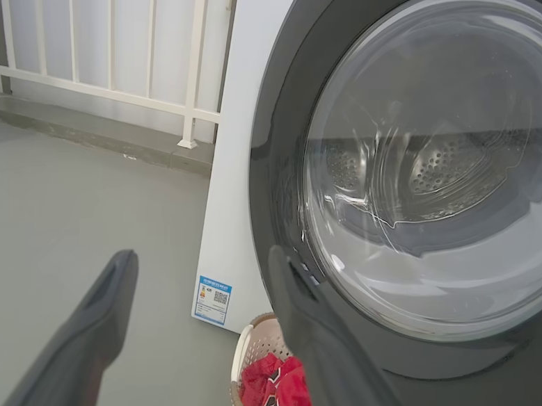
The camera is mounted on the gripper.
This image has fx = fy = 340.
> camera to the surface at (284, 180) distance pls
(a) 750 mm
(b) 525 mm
(b) 525 mm
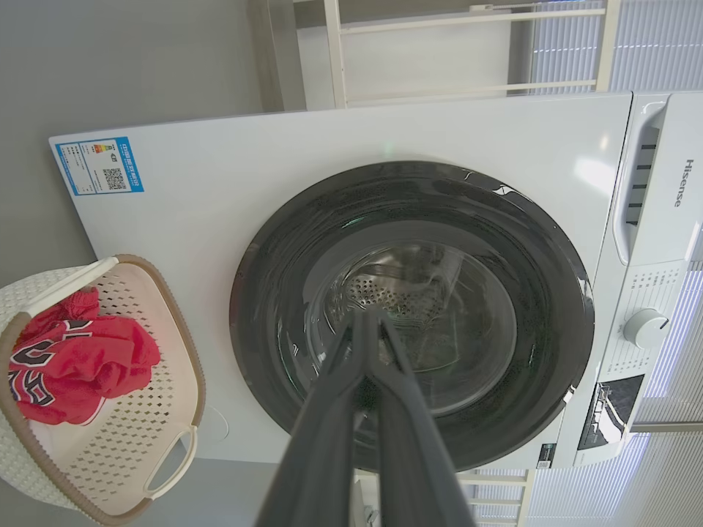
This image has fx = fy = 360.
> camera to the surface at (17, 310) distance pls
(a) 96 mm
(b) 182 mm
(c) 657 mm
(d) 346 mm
(d) 346 mm
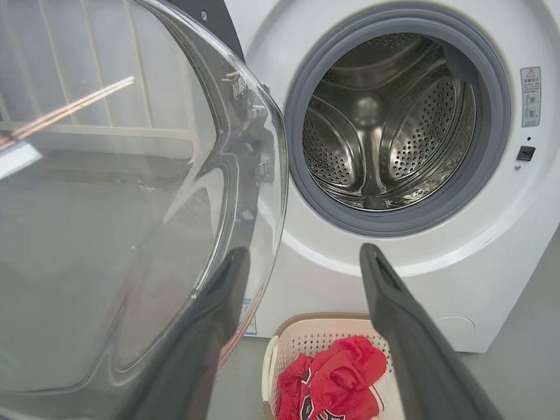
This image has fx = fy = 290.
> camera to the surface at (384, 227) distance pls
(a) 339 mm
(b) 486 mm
(b) 486 mm
